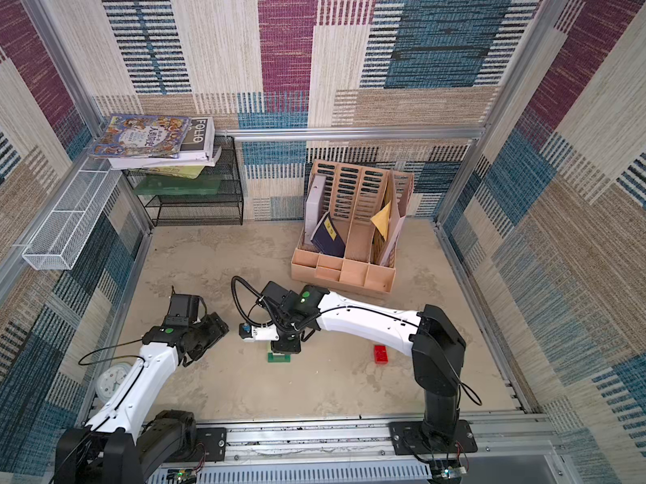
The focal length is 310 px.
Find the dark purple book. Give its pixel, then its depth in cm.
(326, 237), 104.3 cm
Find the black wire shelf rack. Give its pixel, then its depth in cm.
(213, 194), 95.2 cm
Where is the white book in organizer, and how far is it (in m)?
(314, 201), 0.992 m
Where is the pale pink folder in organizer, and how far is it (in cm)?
(387, 259), 95.2 cm
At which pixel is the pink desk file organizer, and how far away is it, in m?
(355, 216), 1.180 m
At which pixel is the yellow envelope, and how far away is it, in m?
(381, 220), 0.880 m
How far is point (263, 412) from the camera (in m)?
0.803
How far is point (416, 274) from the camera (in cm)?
107.5
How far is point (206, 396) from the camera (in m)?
0.822
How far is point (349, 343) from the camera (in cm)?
92.9
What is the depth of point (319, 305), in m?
0.584
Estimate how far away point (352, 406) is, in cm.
80.6
